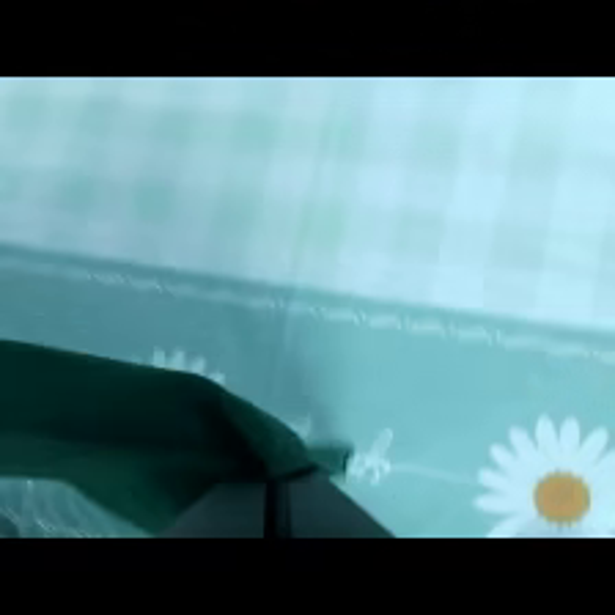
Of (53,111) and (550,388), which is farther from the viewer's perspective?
(53,111)

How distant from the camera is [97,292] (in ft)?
1.841

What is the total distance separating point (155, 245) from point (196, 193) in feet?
0.195

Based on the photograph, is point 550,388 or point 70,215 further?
point 70,215

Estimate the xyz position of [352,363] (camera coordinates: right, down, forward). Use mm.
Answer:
(69, 17, 503)

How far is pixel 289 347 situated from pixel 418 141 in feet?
0.668

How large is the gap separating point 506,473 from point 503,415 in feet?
0.138

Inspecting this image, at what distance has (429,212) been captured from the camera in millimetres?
514

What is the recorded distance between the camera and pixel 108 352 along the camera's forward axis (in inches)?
21.62

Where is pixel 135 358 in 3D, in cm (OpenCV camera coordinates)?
(-11.3, 1.3, 54.4)

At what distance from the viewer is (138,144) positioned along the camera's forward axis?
0.581 m

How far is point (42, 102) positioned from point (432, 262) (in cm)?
40.0

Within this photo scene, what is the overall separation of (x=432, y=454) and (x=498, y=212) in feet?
0.652

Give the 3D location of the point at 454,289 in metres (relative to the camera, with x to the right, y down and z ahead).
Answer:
(0.148, -0.042, 0.496)

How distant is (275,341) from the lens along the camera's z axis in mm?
520

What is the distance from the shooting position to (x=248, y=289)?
0.534 meters

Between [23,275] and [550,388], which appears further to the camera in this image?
[23,275]

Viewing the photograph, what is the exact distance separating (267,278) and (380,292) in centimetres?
9.5

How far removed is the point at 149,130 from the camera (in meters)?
0.581

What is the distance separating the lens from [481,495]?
46.4cm

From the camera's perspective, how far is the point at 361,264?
20.37 inches
